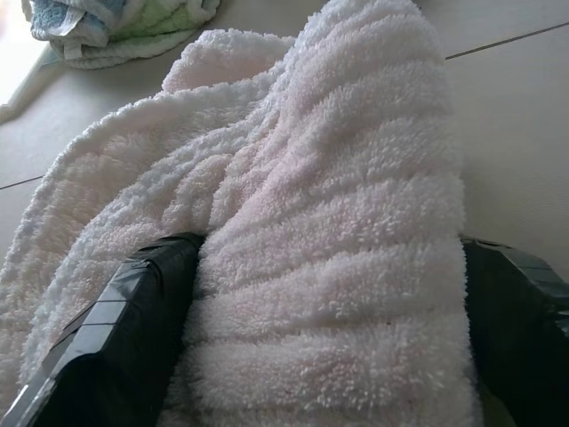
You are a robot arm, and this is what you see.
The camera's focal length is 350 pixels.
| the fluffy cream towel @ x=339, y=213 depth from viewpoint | 6 cm. |
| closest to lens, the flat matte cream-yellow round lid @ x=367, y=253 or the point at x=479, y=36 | No flat matte cream-yellow round lid visible. |
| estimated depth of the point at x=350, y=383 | 6 cm. |
